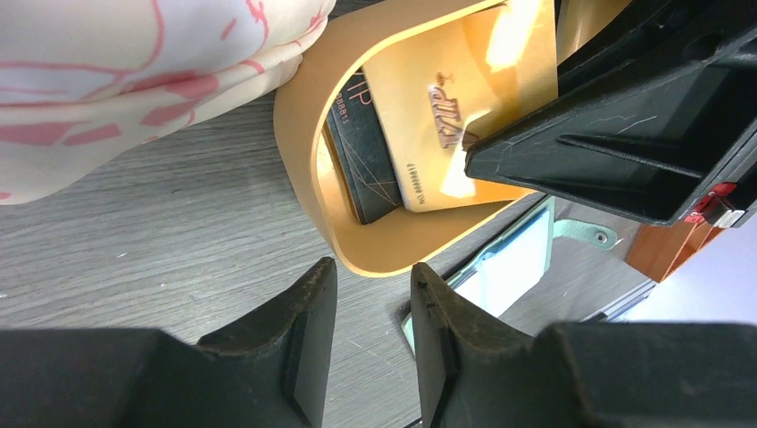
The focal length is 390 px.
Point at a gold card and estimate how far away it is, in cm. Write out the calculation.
Pixel: (458, 79)
Edge pixels: (386, 138), (556, 86)
Size in the image = √((556 - 386)² + (138 - 86)²) = 178 px
Physical size ≈ 6.7 cm
Depth = focal length × physical size / size in the image = 390 × 6.7 / 178 = 14.7 cm
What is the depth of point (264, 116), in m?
0.14
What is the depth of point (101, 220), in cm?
13.3
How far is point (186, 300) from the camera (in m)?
0.17
